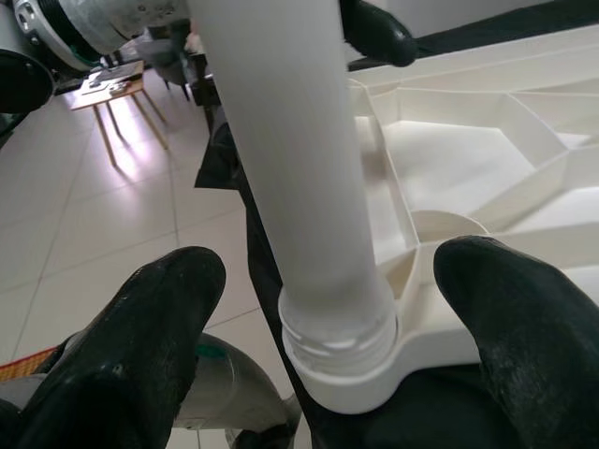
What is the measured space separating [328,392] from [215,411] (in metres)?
0.277

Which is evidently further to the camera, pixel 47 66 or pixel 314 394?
pixel 47 66

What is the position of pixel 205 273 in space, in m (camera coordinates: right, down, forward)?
(-0.023, 0.013, 0.092)

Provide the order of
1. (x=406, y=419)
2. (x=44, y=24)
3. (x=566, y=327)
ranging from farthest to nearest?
(x=44, y=24) → (x=406, y=419) → (x=566, y=327)

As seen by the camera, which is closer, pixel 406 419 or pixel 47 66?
pixel 406 419

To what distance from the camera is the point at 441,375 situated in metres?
0.186

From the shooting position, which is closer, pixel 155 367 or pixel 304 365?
pixel 155 367

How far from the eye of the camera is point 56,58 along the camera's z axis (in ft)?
0.947

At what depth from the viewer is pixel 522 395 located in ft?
0.222

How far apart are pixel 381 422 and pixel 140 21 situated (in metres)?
0.308

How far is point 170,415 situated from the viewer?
0.071m

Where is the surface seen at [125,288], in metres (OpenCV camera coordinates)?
(-0.034, 0.014, 0.075)

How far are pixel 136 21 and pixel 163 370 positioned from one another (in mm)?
293

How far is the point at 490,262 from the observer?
0.269 feet

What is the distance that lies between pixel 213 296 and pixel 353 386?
11.6cm

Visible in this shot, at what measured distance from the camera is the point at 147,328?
0.225 ft

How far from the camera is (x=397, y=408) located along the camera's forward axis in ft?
0.587

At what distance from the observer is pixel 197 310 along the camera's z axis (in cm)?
8.4

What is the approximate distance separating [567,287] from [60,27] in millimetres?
340

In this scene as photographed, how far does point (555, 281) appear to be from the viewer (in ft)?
0.230

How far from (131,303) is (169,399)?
0.019 meters

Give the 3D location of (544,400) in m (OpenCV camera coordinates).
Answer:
(0.041, 0.030, 0.063)

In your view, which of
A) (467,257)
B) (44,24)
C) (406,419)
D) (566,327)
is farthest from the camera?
(44,24)
